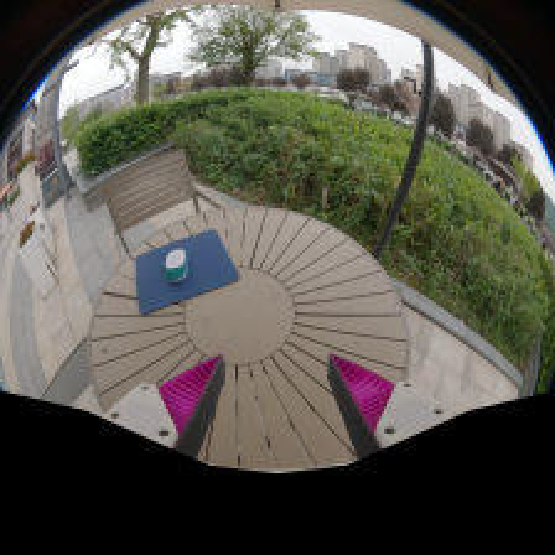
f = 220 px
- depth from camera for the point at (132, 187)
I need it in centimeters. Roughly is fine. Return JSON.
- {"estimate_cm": 80}
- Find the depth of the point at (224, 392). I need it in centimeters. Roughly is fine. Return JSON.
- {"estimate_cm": 34}
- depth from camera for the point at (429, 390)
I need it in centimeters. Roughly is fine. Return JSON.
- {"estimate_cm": 100}
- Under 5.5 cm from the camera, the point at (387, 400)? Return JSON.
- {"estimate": false}
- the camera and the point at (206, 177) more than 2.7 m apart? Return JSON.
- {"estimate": false}
